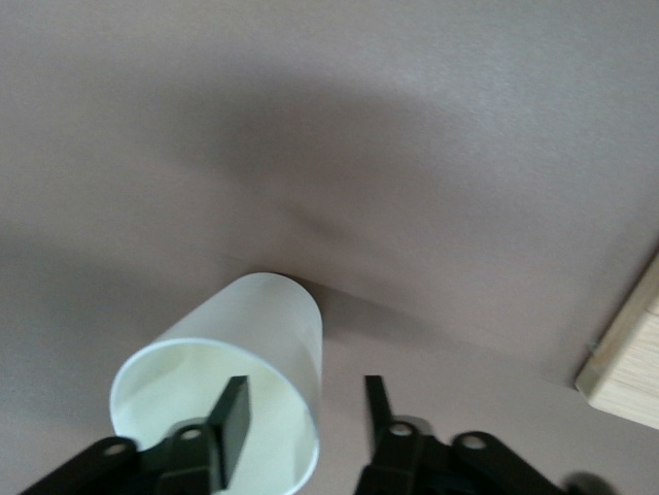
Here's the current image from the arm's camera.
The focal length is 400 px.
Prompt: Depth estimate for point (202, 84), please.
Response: 17.4 centimeters.

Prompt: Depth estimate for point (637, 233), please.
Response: 17.6 centimeters.

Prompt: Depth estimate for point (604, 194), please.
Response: 17.2 centimeters.

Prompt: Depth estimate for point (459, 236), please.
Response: 18.5 centimeters.

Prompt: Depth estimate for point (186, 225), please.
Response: 19.7 centimeters.

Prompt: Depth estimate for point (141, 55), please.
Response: 17.3 centimeters.

